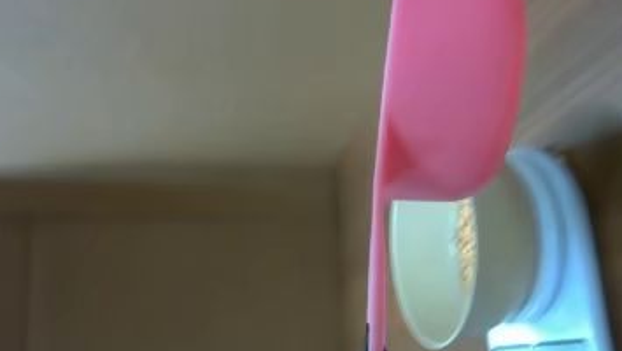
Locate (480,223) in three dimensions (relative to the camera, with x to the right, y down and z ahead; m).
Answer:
(0.113, 0.032, 0.365)

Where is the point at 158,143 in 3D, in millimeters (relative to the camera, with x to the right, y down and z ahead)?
(-266, -56, 1059)

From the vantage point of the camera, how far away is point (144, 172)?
1180 mm

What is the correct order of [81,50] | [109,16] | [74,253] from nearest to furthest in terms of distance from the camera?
[109,16] < [81,50] < [74,253]

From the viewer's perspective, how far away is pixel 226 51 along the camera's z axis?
80.2 centimetres

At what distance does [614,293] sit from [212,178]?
37.19 inches

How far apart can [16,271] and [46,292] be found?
0.211 ft

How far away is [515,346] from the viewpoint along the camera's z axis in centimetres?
45.8

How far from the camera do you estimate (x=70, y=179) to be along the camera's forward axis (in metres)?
1.157

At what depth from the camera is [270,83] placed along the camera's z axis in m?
0.892

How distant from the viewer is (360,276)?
103.2cm

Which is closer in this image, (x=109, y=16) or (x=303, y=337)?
(x=109, y=16)

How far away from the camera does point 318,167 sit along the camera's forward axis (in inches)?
48.71

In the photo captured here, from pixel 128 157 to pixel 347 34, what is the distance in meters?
0.527

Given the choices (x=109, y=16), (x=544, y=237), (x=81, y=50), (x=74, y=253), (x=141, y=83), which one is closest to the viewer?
(x=544, y=237)

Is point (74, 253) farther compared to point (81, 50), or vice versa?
point (74, 253)

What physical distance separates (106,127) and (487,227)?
0.773m

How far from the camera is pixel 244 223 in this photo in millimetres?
1206

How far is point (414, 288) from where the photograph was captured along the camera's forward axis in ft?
1.647

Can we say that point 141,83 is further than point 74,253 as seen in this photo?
No

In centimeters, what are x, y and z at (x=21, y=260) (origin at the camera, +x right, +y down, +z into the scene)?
(-52.2, 15.7, 110.4)

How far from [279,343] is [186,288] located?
0.702 ft

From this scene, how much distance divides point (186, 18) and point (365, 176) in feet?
1.378
